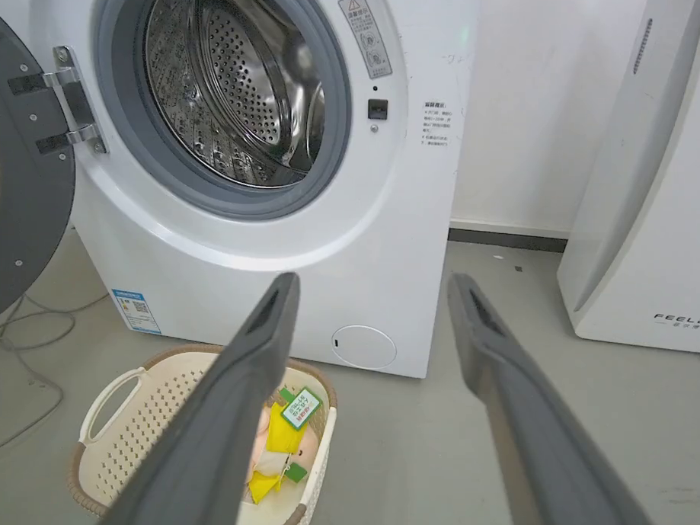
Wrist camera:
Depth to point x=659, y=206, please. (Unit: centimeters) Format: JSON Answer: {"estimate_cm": 53.8}
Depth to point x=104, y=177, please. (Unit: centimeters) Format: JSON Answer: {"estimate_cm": 57.8}
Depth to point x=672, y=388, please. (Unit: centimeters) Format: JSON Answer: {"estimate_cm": 64.9}
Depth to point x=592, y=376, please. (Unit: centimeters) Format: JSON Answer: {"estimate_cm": 68.4}
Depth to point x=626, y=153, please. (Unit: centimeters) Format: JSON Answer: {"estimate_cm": 58.9}
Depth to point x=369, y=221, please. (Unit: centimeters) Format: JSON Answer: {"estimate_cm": 50.0}
